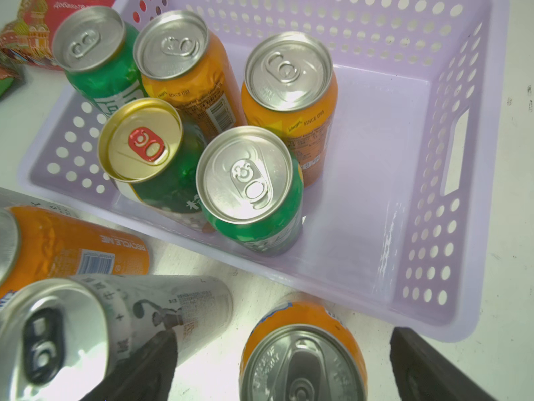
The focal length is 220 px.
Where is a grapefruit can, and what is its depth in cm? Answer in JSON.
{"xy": [289, 91], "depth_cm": 13.5}
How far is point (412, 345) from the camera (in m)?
0.078
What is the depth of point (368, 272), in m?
0.211
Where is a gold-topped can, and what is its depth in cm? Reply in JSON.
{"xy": [151, 139], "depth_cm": 13.6}
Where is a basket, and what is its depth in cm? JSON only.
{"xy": [386, 254], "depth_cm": 21.4}
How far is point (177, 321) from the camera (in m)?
0.121
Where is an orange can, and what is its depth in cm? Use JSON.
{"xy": [2, 248], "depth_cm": 12.5}
